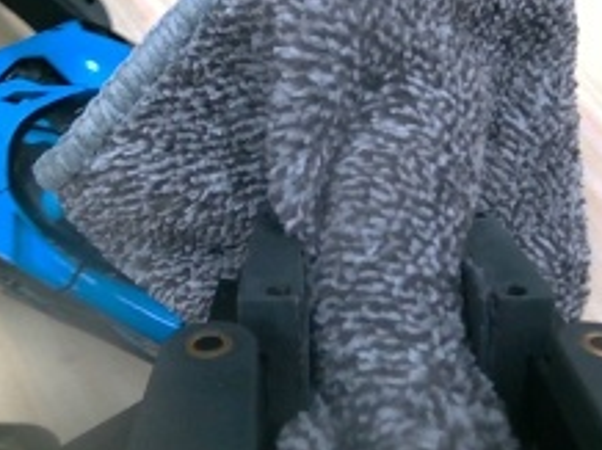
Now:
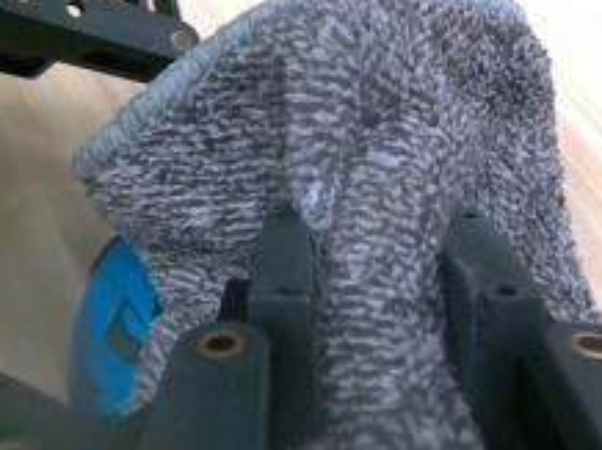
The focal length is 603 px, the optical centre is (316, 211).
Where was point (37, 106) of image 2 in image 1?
out of view
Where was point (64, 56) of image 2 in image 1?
out of view
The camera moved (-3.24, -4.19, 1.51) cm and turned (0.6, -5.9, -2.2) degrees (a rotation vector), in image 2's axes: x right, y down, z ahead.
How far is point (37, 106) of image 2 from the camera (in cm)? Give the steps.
Match in image 1: out of view, so can't triangulate
Depth by eye ~ 17.9 cm
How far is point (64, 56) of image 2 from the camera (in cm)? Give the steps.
Match in image 1: out of view, so can't triangulate
Depth by eye ~ 12.6 cm
